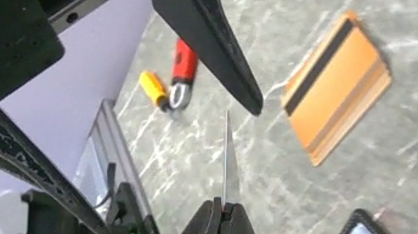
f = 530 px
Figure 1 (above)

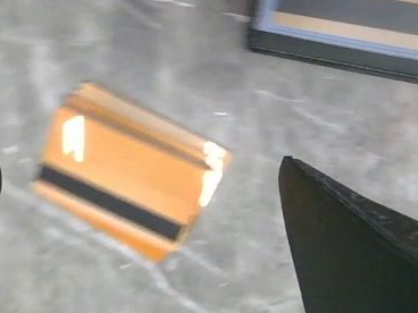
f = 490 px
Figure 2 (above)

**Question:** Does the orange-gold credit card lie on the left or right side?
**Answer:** left

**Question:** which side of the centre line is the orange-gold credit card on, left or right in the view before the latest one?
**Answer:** right

